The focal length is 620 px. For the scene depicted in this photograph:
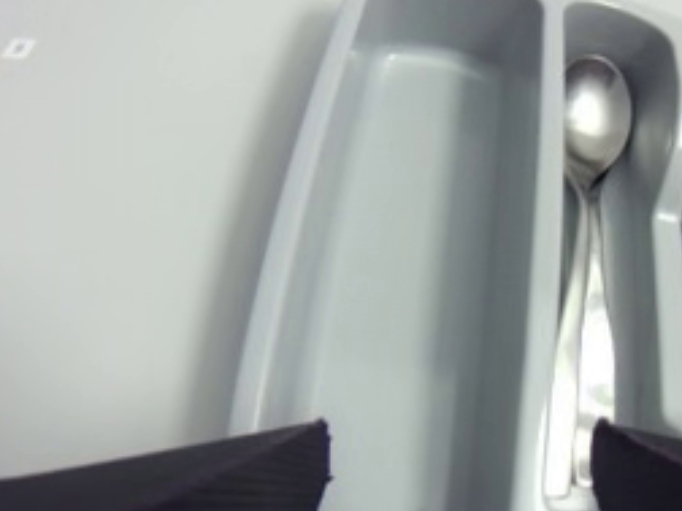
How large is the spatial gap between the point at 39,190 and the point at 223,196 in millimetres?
89

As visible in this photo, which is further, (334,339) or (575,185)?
(575,185)

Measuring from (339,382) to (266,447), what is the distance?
136 mm

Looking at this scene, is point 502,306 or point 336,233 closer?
point 502,306

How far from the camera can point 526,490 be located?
0.532ft

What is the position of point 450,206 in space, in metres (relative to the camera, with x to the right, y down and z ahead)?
(0.046, -0.021, 0.259)

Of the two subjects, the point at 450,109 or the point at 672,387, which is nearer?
the point at 672,387

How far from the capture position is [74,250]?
245mm

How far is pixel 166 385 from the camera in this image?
22.2 centimetres

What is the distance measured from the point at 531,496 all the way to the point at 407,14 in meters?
0.22

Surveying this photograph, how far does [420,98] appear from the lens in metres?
0.29

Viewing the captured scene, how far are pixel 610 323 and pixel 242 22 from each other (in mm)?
235

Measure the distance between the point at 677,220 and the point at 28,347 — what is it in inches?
10.86

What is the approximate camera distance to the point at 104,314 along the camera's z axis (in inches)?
9.17

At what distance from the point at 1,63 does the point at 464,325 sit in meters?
0.28

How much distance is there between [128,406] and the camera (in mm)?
217

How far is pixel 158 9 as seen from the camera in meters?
0.31

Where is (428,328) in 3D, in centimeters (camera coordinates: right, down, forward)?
(3.4, 2.8, 23.4)

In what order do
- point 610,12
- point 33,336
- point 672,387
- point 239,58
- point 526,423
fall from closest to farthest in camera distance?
point 526,423, point 672,387, point 33,336, point 610,12, point 239,58

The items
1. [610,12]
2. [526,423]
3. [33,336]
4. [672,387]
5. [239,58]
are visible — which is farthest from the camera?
[239,58]

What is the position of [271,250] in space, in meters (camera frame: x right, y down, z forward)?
(-0.021, -0.002, 0.189)

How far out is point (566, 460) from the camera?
20.8 centimetres

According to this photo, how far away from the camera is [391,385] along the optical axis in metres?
0.22
